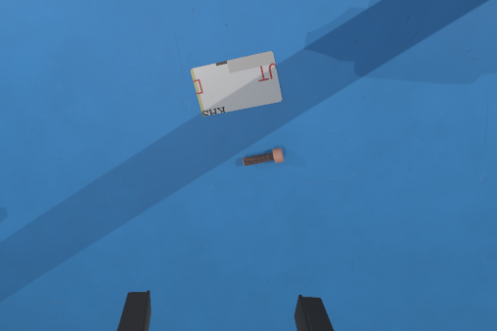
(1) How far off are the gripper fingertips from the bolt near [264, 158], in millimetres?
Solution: About 274 mm.
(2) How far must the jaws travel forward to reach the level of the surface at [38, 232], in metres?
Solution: 0.28 m from the fingertips.
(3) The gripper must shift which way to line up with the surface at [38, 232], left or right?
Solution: Left, that's it.
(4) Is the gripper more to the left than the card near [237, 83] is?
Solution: yes
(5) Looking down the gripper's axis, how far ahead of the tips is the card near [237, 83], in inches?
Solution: About 11 in, forward only.
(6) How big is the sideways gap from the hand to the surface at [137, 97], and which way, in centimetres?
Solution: Approximately 8 cm left.
